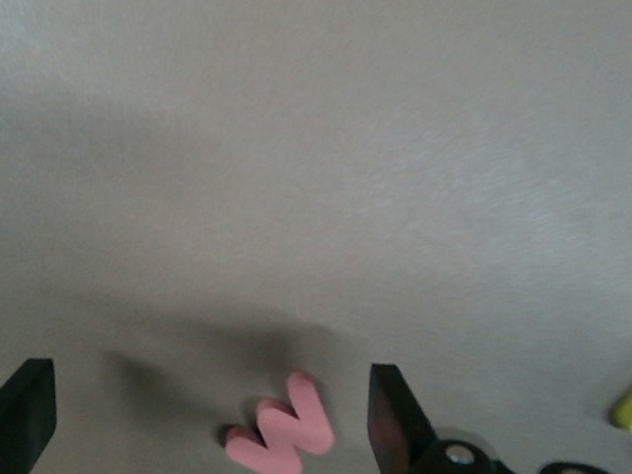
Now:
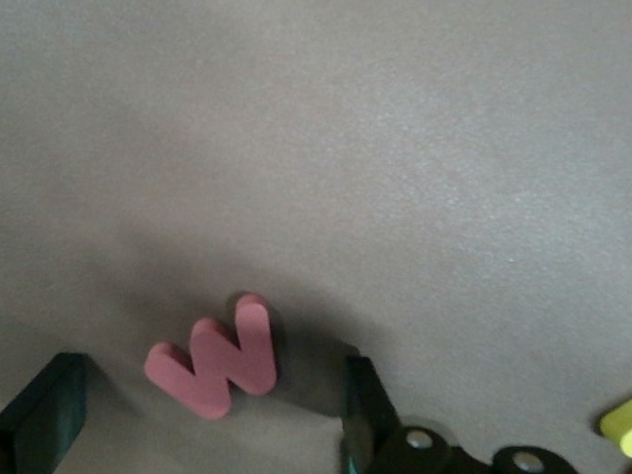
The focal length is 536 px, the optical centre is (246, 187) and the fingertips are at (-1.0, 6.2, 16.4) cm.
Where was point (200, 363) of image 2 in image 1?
[270, 438]
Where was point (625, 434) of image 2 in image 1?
out of view
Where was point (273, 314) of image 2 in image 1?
[318, 385]
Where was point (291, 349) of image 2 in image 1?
[338, 408]
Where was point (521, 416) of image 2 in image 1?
[544, 424]
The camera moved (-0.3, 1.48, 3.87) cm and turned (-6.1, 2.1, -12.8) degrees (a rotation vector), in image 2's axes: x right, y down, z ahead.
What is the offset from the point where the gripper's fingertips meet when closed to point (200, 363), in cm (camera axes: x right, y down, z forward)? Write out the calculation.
Match in image 1: (270, 438)
Lens distortion: small
Without the rotation = (270, 438) rotated by (6.1, -2.1, 12.8) degrees = (202, 369)
Disparity in y = 369 − 363 = 6 px, too small to triangulate
Estimated depth ≈ 14.3 cm
Right of the camera = (x − centre x) × depth / focal length = (200 − 246) × 14.3 / 536 = -1.2 cm
Down from the camera = (y − centre y) × depth / focal length = (363 − 187) × 14.3 / 536 = 4.7 cm
From the fingertips = (right, down, depth) − fingertips = (-1.2, 4.7, 14.3) − (-1.0, 6.2, 16.4) = (-0.2, -1.5, -2.1) cm
Would closing now pinch that exact spot? maybe
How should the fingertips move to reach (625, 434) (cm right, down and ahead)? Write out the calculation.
Match in image 1: out of view, so can't triangulate
Estimated depth ≈ 14.7 cm
Right of the camera ≈ 10.5 cm
Down from the camera ≈ 6.9 cm
From the fingertips = (right, down, depth) − fingertips = (10.5, 6.9, 14.7) − (-1.0, 6.2, 16.4) = (11.5, 0.7, -1.7) cm
Would closing now pinch that exact spot? no
